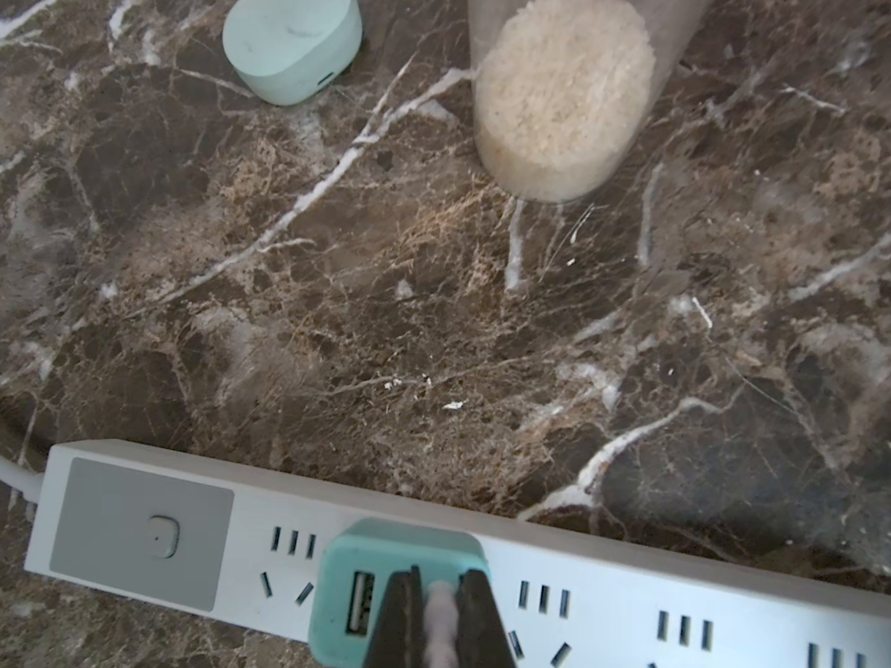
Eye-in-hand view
Determine the left-right offset of the power strip seen at (650, 637) from the fingertips. No need to be exact. Answer in a sentence. The lateral shift required before the jaws line up with the power strip seen at (650, 637) is 7 cm to the right.
left shift needed to align gripper with the teal adapter seen at (376, 549)? Yes
Along the direction of approach, how far does the power strip seen at (650, 637) lie ahead of the tips? No need to be exact. Answer in a sentence. Along the tool axis, the power strip seen at (650, 637) sits beyond the tool tip by 2 cm.
